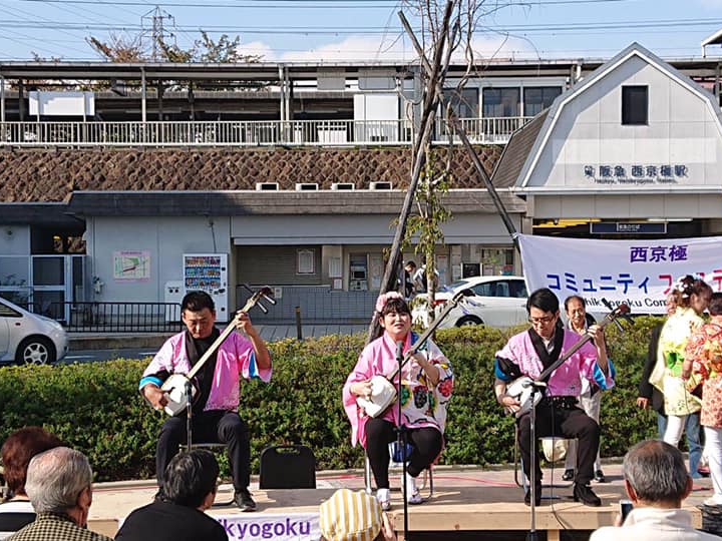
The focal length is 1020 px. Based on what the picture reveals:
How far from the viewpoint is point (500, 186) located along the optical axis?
26.3 metres

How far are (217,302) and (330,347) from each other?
15483 millimetres

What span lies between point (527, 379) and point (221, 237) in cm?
1989

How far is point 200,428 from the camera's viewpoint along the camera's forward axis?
6.80m

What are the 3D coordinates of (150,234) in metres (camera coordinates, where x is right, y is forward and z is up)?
(-5.23, 25.47, 0.89)

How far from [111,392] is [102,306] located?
16913mm

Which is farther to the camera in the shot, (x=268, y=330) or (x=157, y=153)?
(x=157, y=153)

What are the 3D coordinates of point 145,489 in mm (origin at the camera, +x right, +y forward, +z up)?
(-1635, 7770, -1665)

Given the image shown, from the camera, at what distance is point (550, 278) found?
28.3ft

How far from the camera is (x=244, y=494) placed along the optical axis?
629cm

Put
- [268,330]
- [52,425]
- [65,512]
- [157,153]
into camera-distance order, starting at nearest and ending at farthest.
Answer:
1. [65,512]
2. [52,425]
3. [268,330]
4. [157,153]

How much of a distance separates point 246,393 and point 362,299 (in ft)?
60.3

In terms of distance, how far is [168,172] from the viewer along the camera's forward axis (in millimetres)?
30001

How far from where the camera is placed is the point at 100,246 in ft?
83.2

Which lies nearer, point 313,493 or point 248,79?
point 313,493

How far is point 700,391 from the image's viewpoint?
7387 millimetres

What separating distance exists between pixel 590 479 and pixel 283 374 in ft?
10.2

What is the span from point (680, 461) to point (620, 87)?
2197 centimetres

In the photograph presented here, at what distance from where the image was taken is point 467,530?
21.0ft

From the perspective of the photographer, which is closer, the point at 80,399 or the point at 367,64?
the point at 80,399

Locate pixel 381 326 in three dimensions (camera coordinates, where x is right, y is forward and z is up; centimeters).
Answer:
(14, 719, -39)

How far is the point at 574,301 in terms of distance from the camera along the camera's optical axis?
26.4 ft

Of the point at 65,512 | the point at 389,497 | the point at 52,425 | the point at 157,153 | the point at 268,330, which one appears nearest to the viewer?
the point at 65,512
